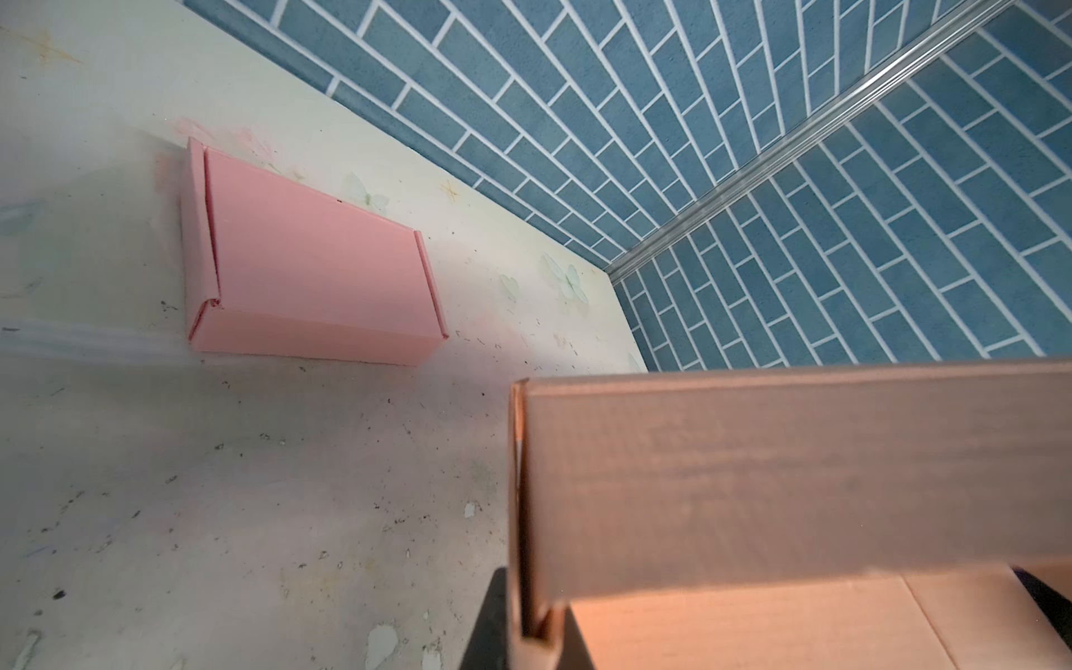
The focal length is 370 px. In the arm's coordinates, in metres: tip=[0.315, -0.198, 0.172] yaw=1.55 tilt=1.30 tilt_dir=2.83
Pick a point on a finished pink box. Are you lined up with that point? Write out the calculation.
Finished pink box: pixel (307, 275)
Where the gripper would land if lowered vertically: (269, 648)
Offset right in the picture ≈ -0.062 m, after correcting for the viewing angle (in raw pixels, the point is right of the landing spot)
Offset up in the picture ≈ 0.168 m
Picture right, in the arm's axes = (cos(yaw), sin(yaw)) = (cos(1.55), sin(1.55)) = (0.021, 1.000)
Picture up, in the arm's axes = (-sin(yaw), cos(yaw)) = (-1.000, 0.021)
Move = offset right · picture right + offset up · picture up = -0.062 · (0.021, 1.000) + 0.168 · (-1.000, 0.021) = (-0.169, -0.058) m
Target = tip + move = (0.315, -0.198) + (-0.169, -0.058) = (0.146, -0.256) m
Length of the move = √((-0.169)² + (-0.058)²) = 0.179 m
Lined up (within 0.02 m)? 0.179 ≥ 0.02, so no
